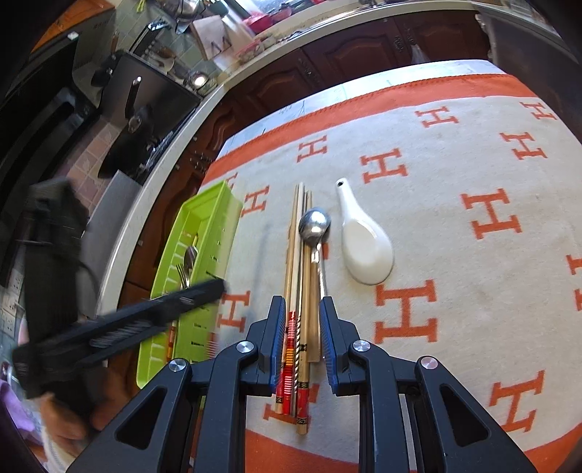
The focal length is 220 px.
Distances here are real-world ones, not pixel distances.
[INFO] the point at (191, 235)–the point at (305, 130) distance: 25.8 centimeters
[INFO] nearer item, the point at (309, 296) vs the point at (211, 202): the point at (309, 296)
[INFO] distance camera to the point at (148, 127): 57.5 centimeters
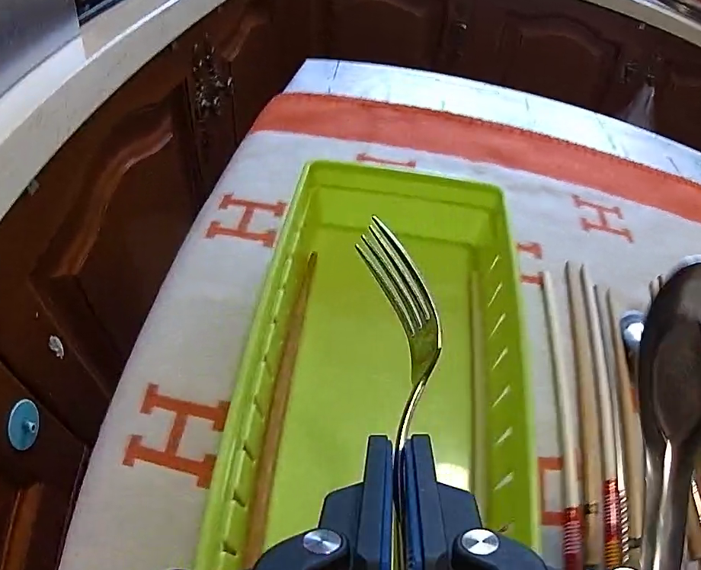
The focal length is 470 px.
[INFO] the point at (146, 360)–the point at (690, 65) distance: 110.6 centimeters
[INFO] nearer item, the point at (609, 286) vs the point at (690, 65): the point at (609, 286)
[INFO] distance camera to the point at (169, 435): 20.7 centimeters
